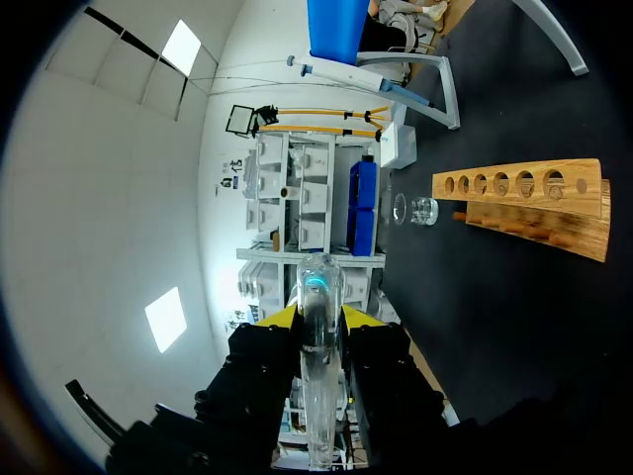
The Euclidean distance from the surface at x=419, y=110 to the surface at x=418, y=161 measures 0.20 m.
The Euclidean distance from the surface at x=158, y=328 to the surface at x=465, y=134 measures 2.57 m.
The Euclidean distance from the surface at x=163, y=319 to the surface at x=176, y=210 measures 1.24 m.
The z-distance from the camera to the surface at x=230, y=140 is 2.25 m.
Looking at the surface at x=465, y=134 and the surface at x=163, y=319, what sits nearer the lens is the surface at x=465, y=134.
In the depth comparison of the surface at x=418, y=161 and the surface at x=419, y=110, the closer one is the surface at x=419, y=110.
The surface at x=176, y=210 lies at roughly 1.98 m from the camera.
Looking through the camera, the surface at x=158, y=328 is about 1.50 m away.
